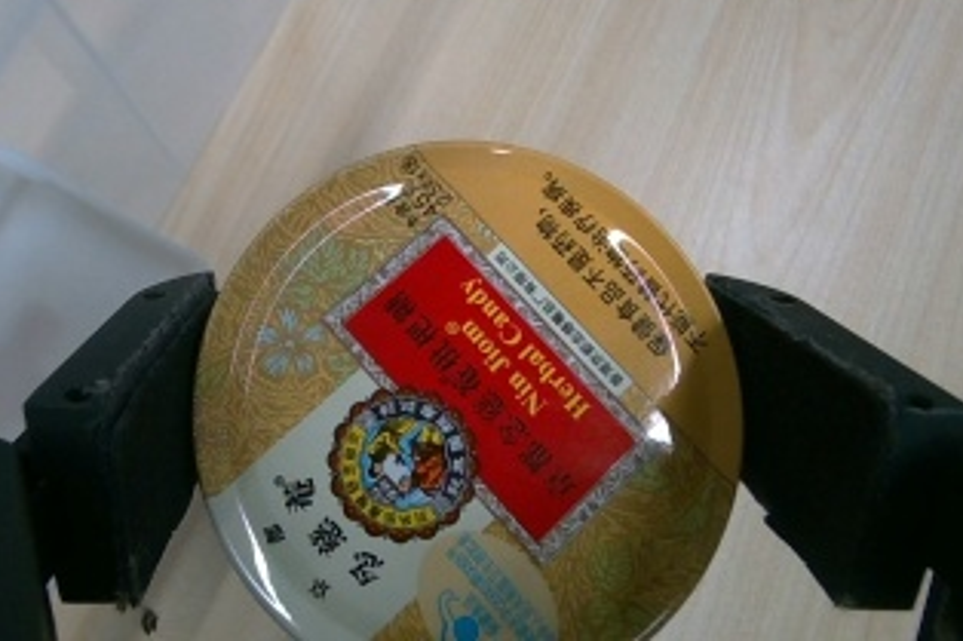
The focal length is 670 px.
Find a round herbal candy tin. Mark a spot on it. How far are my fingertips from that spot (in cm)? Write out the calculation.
Where the fingertips would meet: pixel (459, 311), depth ≈ 11.2 cm
Round herbal candy tin: pixel (467, 403), depth ≈ 7.9 cm
Forward = object depth - fingertip depth = 7.9 - 11.2 = -3.3 cm
Right of the fingertips ≈ -0.2 cm
Down from the fingertips ≈ 0.9 cm
Total distance = sqrt(forward^2 + right^2 + down^2) = sqrt((-3.3)^2 + (-0.2)^2 + 0.9^2) = 3.4 cm
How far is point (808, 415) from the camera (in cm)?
7.6
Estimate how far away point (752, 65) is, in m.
0.206
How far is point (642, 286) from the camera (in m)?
0.081
